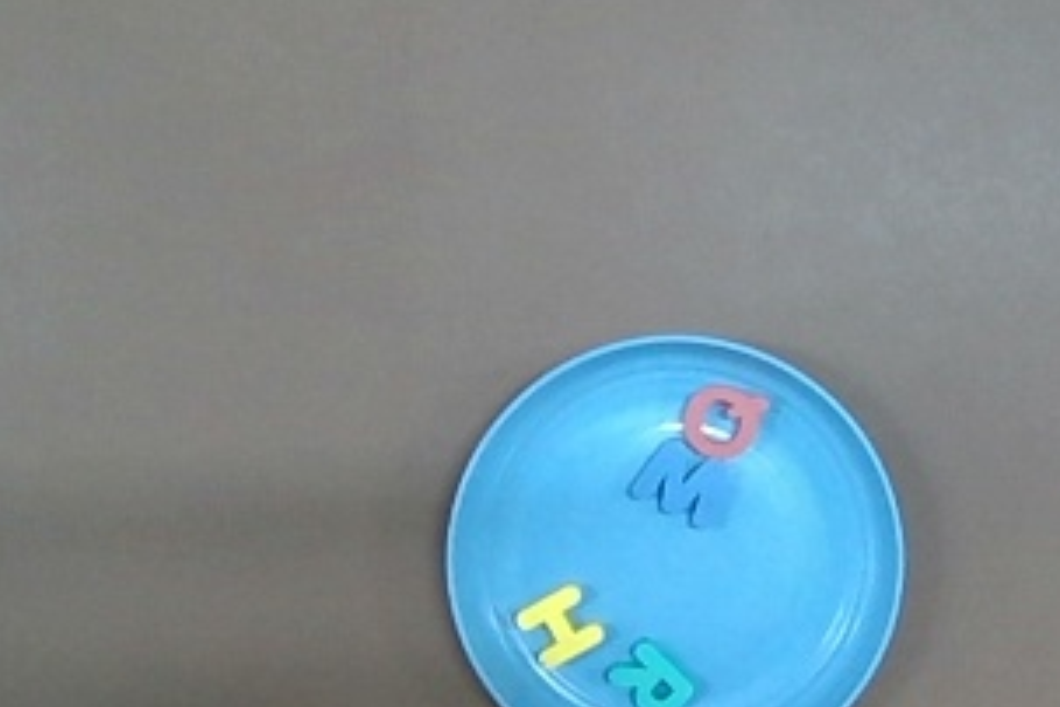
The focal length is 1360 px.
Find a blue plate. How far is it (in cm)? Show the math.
Position in the image: (680, 554)
Edge pixels: (449, 560), (904, 560)
Span in pixels = 904 - 449 = 455 px
True span ≈ 19.8 cm
Distance = focal length × true span / span in pixels = 1360 × 19.8 / 455 = 59.2 cm
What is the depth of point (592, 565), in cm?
60.7
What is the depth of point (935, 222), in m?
0.593
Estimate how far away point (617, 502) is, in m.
0.603
